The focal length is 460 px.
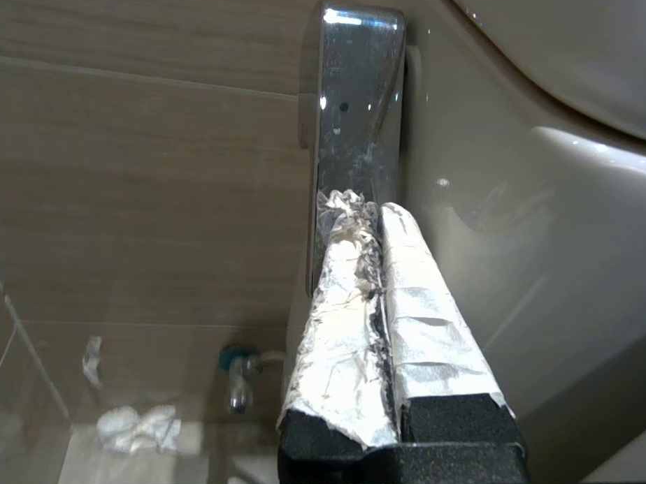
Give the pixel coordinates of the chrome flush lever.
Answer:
[357, 109]

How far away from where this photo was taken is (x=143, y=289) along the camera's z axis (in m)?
0.521

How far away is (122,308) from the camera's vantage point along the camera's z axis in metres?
0.540

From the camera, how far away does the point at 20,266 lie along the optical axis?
0.465 metres

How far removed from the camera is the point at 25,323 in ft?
1.731

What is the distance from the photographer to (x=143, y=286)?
51.6cm
